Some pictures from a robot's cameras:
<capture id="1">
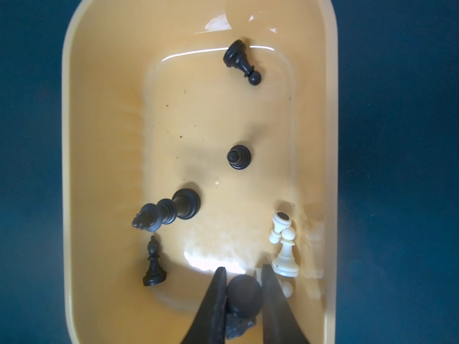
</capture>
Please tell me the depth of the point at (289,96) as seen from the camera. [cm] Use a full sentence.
The picture puts the point at (289,96) at a depth of 16.3 cm.

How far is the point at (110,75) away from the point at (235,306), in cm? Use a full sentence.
As the crow flies, the point at (110,75) to the point at (235,306) is 16.5 cm.

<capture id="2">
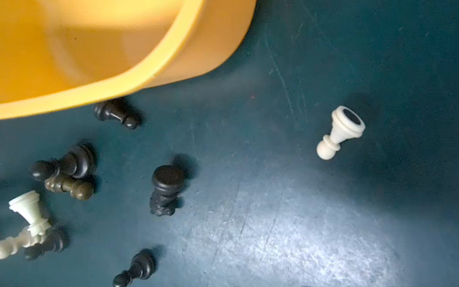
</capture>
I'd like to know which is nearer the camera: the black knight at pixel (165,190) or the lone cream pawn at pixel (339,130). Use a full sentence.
From the camera's viewpoint, the closer of the black knight at pixel (165,190) and the lone cream pawn at pixel (339,130) is the lone cream pawn.

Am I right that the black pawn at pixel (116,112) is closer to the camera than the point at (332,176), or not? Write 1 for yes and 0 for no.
0

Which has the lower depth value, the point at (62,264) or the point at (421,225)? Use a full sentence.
Between the point at (62,264) and the point at (421,225), the one that comes first in depth is the point at (421,225).

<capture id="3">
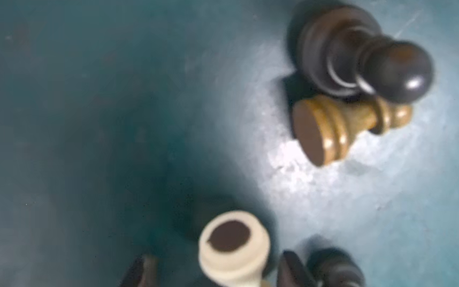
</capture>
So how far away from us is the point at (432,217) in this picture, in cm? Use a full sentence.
Along the camera's viewing axis, the point at (432,217) is 11.0 cm out.

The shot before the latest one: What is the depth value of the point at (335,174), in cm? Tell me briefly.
The point at (335,174) sits 14.4 cm from the camera.

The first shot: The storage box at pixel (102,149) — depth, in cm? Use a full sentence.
The camera is separated from the storage box at pixel (102,149) by 14.7 cm.

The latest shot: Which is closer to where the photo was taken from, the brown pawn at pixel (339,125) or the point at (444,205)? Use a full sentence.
Out of the brown pawn at pixel (339,125) and the point at (444,205), closest to the camera is the brown pawn at pixel (339,125).

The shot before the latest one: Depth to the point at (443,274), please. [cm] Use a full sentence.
From where the picture was taken, the point at (443,274) is about 12.8 cm away.

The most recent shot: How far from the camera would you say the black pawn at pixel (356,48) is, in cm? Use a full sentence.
The camera is separated from the black pawn at pixel (356,48) by 7.2 cm.

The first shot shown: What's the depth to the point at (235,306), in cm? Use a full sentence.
From the lens, the point at (235,306) is about 7.2 cm away.

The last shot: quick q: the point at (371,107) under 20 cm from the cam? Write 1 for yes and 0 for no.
1

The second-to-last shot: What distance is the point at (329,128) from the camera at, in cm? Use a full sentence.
Seen from the camera, the point at (329,128) lies at a depth of 14.3 cm.

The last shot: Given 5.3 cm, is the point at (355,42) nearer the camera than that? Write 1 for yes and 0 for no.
0

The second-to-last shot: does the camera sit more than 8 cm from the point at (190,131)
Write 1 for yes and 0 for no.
1

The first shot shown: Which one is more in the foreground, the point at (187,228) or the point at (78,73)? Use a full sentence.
Looking at the point at (187,228) and the point at (78,73), what sits nearer the lens is the point at (78,73).

